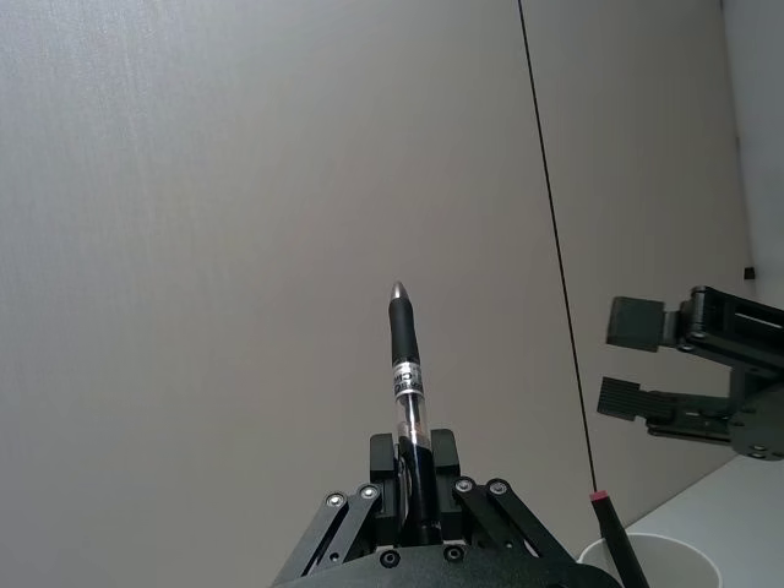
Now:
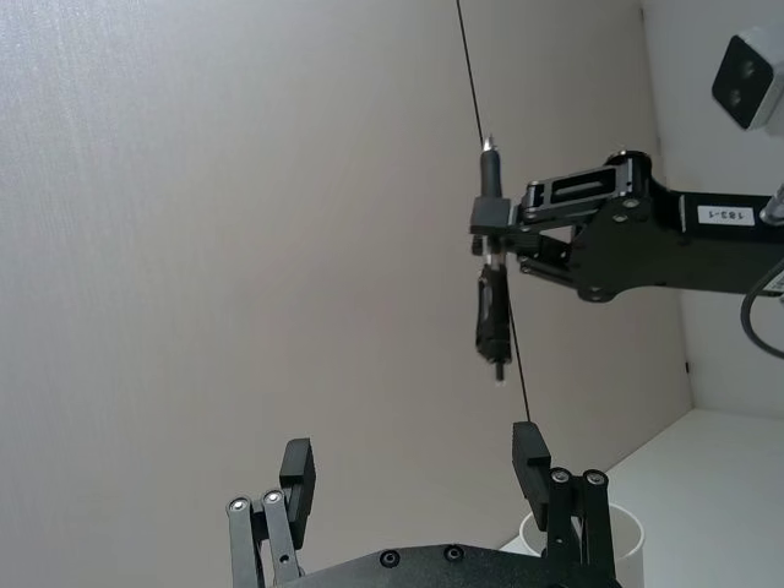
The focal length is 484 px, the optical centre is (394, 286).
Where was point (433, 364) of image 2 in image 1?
[478, 368]
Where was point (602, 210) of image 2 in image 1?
moved
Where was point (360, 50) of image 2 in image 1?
[416, 41]
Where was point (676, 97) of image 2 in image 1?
[761, 90]
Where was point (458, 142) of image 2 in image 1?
[515, 138]
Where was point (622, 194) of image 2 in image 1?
moved
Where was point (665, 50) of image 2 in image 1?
[751, 38]
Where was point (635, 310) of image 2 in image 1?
hidden
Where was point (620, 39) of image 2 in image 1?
[698, 27]
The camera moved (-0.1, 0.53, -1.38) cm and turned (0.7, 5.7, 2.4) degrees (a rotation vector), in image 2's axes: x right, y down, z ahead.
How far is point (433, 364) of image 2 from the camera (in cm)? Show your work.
In image 1: (478, 368)
Lens distortion: small
Corrected for the turn = (478, 368) rotated by (-0.7, -5.7, -2.4) degrees = (433, 370)
Shift in y = 370 - 364 = 6 px, too small to triangulate
Depth ~ 50.2 cm
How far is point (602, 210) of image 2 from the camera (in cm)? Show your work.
In image 1: it moved, so can't triangulate
Depth ~ 21.3 cm
